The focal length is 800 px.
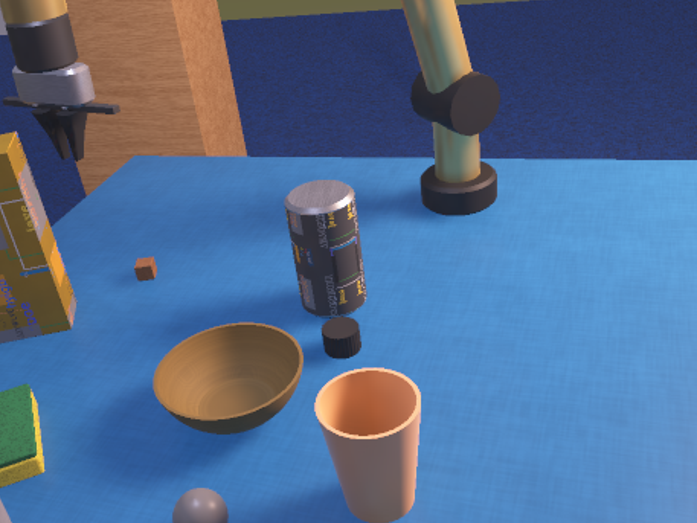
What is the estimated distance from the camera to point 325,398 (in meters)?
0.552

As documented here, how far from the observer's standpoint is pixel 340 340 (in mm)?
716

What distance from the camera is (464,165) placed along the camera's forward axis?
913 mm

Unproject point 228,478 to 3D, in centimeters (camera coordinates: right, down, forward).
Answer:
(-9.4, 16.9, 61.4)

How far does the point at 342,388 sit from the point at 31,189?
1.326 feet

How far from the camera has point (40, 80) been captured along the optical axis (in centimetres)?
64.8

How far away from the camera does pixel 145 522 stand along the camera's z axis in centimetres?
58.3

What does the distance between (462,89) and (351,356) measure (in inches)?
12.42

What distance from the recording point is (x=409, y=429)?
51.8 cm

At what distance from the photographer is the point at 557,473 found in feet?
1.927

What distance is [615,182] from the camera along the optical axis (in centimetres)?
95.5

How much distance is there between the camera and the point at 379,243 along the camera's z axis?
0.898 meters

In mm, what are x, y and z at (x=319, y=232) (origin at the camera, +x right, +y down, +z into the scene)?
(-27, -26, 729)

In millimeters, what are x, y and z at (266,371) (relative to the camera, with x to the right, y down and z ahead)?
(-74, 98, 706)
